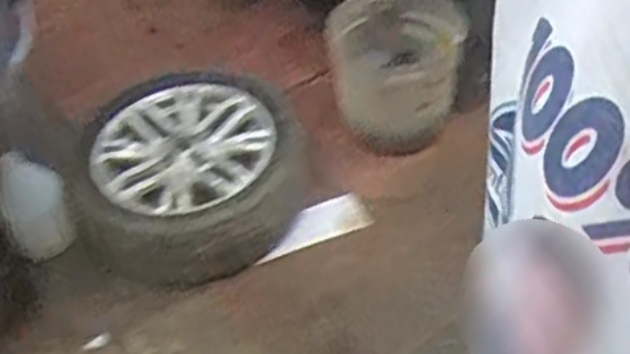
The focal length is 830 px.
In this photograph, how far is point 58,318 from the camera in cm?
169.1

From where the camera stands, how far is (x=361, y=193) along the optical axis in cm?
200.0

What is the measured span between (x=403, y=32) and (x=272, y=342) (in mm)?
818

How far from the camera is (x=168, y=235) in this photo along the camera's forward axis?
1741 millimetres

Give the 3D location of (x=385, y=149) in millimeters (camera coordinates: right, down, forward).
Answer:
(168, -66, 2014)

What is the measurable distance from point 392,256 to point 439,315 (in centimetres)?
15.7

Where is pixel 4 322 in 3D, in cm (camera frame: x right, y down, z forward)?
(-62.5, 29.4, 164.6)

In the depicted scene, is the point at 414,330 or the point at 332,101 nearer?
the point at 414,330

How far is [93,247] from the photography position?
67.76 inches

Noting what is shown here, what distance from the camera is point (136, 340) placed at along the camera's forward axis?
1.716 meters

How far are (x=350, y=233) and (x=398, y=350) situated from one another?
13.42 inches

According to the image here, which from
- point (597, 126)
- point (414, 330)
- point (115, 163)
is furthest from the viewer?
point (115, 163)

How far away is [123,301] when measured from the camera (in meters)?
1.723

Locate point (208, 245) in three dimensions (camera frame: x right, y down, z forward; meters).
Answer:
(-0.228, 0.145, 1.762)

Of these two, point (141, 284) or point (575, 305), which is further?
point (141, 284)

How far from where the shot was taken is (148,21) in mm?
2586

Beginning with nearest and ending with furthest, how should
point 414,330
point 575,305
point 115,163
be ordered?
1. point 575,305
2. point 414,330
3. point 115,163

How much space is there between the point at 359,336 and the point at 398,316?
87 millimetres

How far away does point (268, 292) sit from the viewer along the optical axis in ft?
5.886

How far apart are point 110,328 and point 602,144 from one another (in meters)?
1.547

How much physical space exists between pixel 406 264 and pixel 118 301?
60.5 centimetres

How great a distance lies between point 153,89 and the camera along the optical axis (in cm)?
200.2
